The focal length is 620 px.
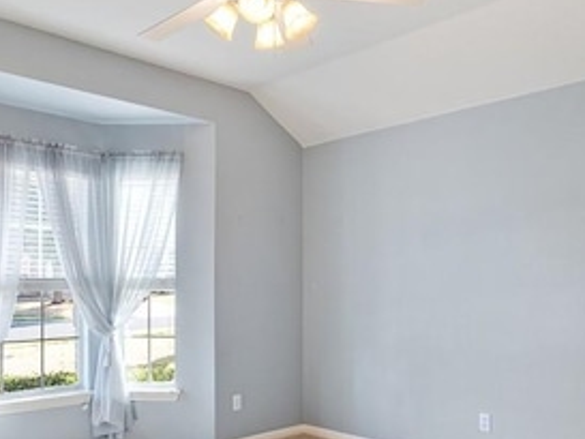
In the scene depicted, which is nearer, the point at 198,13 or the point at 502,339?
the point at 198,13

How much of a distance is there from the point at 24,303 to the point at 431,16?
10.4ft

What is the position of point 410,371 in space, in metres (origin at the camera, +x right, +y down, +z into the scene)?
(0.83, 1.10, 4.44)

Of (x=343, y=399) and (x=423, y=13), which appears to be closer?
(x=423, y=13)

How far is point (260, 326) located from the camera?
4816 mm

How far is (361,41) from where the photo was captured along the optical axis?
4.01 meters

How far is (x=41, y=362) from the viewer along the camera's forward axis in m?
4.25

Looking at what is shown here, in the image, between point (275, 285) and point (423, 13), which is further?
point (275, 285)

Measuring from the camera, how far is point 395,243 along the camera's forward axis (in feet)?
15.2

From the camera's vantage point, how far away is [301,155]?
531 centimetres

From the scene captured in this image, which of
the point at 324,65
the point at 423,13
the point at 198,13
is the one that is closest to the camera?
the point at 198,13

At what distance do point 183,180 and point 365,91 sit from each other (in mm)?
1445

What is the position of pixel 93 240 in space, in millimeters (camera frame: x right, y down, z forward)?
(-1453, 162, 4411)

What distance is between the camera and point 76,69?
12.8 ft

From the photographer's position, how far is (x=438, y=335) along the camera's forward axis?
4.34 meters

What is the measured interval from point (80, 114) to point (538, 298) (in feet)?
10.8

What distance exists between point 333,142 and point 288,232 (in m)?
0.79

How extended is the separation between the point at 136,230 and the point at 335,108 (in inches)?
67.8

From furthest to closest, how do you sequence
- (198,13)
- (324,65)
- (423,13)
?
1. (324,65)
2. (423,13)
3. (198,13)

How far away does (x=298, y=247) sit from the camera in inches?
205

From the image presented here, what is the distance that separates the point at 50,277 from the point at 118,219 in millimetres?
650

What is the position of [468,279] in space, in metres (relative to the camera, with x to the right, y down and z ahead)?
(1.15, 0.42, 4.24)

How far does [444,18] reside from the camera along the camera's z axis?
3.70m
